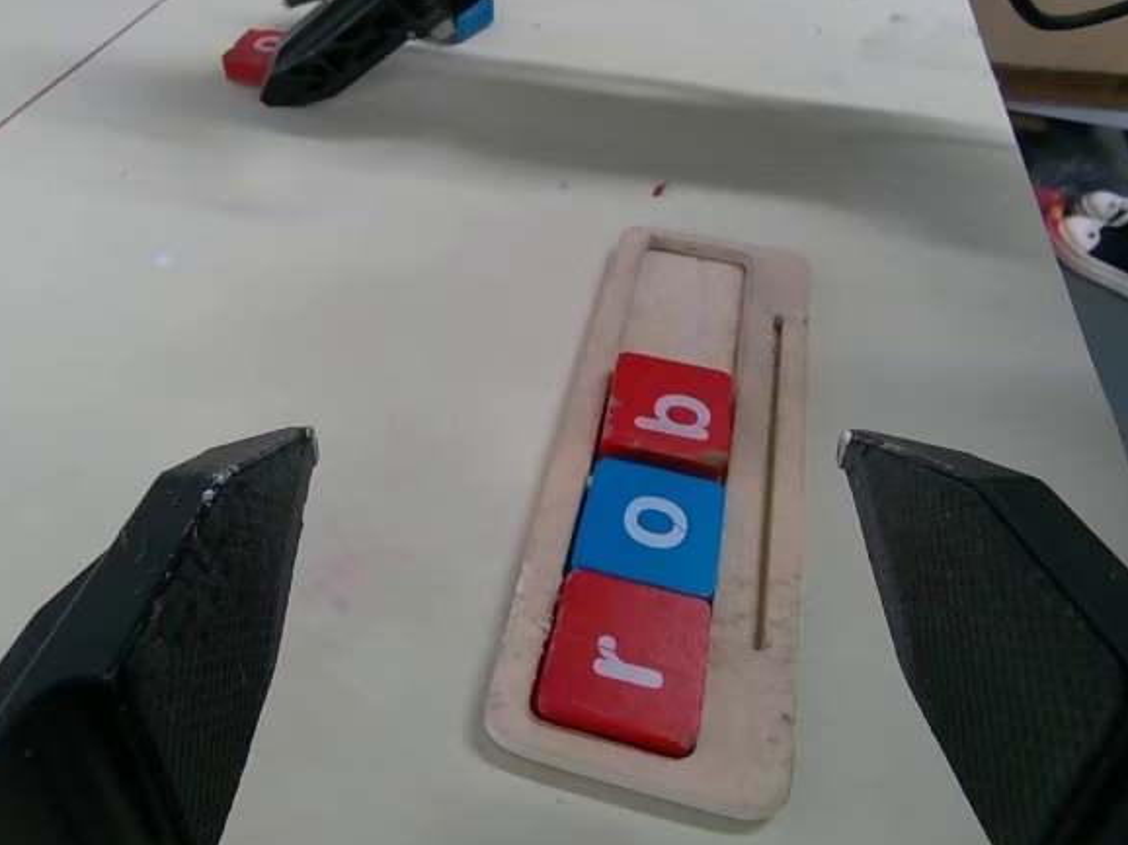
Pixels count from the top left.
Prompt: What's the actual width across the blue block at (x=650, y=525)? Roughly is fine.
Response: Best guess: 30mm.

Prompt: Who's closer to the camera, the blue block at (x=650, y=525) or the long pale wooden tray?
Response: The closer one is the blue block.

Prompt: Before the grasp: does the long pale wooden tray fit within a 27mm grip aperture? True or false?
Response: false

